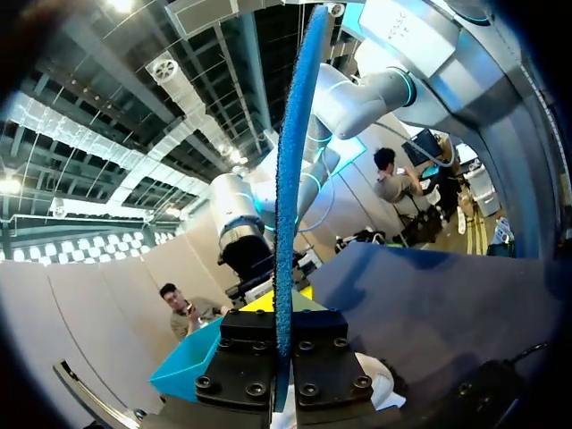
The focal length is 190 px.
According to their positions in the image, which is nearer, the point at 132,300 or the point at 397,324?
the point at 397,324

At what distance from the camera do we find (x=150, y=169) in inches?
174.07

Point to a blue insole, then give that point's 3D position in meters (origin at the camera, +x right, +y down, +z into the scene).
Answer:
[288, 206], at (0.001, -0.005, 0.067)

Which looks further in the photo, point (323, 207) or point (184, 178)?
point (184, 178)

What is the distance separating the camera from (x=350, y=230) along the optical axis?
2156 mm

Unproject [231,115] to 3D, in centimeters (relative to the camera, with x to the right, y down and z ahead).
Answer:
(-173.4, -335.7, 532.5)

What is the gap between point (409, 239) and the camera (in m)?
1.88

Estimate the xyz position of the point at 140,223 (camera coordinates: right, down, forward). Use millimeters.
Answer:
(-5643, 192, 5872)

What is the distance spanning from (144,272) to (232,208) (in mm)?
2394

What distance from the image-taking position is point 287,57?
4.08 meters

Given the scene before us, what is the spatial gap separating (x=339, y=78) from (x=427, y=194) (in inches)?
73.52

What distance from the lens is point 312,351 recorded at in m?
0.06

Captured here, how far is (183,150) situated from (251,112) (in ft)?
8.66

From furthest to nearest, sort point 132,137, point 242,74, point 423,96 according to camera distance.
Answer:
point 242,74 > point 132,137 > point 423,96

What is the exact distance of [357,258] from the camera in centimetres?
76.8

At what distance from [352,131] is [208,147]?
21.137 feet

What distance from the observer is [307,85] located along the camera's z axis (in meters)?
0.06

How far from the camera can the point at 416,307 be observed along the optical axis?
29.0 cm
